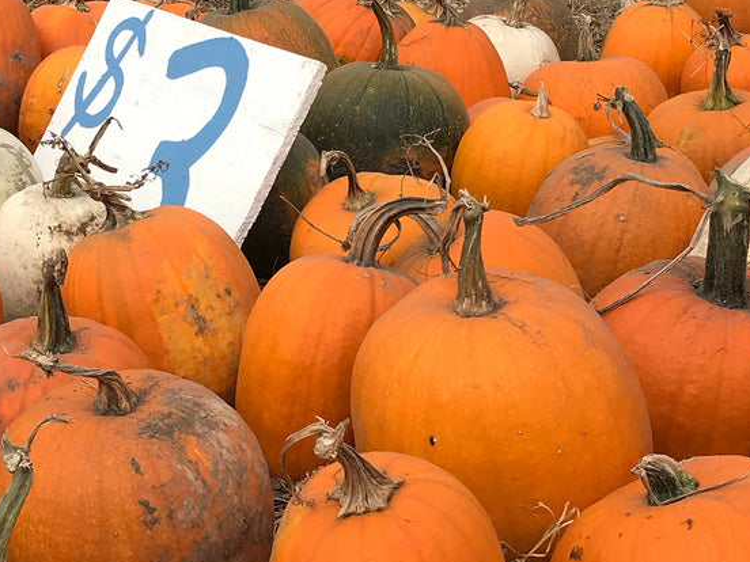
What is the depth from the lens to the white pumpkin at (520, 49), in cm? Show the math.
Edges: (476, 16), (519, 88)
True size parallel to the image plane ≈ 26.6 cm
Size in pixels = √((519 − 476)² + (88 − 16)²) = 84 px
Focal length ≈ 1380 px
Depth = focal length × true size / size in pixels = 1380 × 26.6 / 84 = 437.0 cm
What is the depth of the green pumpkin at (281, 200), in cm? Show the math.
Edges: (317, 150), (254, 273)
True size parallel to the image plane ≈ 32.5 cm
Size in pixels = √((317 − 254)² + (273 − 150)²) = 138 px
Depth = focal length × true size / size in pixels = 1380 × 32.5 / 138 = 325.0 cm
